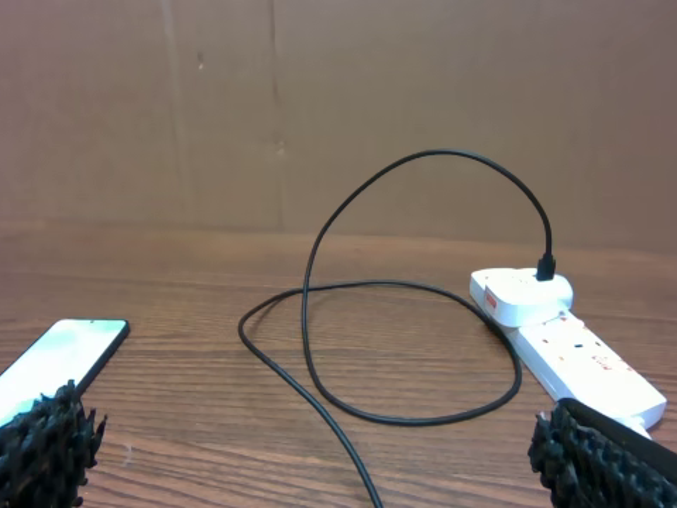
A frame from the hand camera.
| the phone seen at (69, 353) lateral side relative to the gripper | Left. |
| the phone seen at (69, 353) depth along approach from fingertips | 0.251 metres. |
